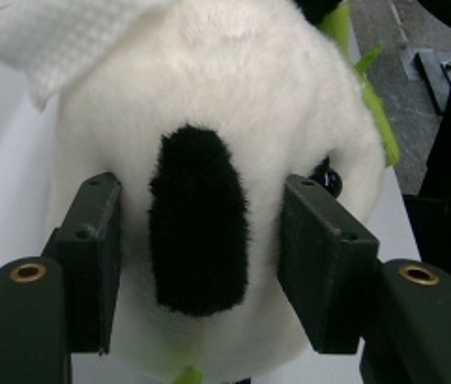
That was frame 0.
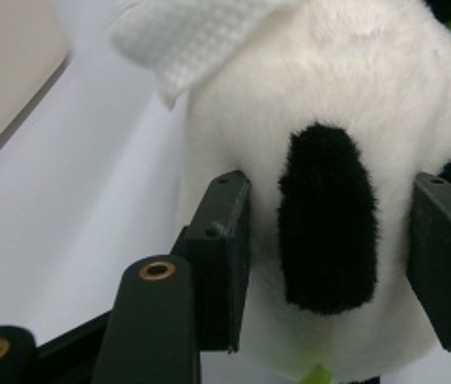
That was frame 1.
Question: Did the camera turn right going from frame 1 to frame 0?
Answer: yes

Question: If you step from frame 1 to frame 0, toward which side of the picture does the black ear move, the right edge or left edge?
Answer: left edge

